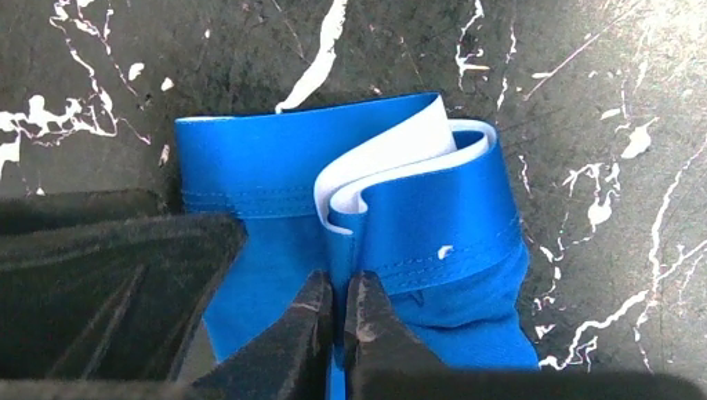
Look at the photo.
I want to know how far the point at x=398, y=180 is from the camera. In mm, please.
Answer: It's about 152 mm away.
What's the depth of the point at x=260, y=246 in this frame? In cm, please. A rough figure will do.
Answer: It's 19 cm away.
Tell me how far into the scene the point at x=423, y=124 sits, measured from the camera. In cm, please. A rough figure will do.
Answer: Approximately 16 cm.
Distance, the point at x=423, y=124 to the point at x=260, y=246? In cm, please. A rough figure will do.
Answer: I'd say 7 cm.
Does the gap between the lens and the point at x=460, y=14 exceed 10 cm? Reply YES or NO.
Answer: YES
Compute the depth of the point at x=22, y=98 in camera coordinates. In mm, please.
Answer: It's roughly 213 mm from the lens.
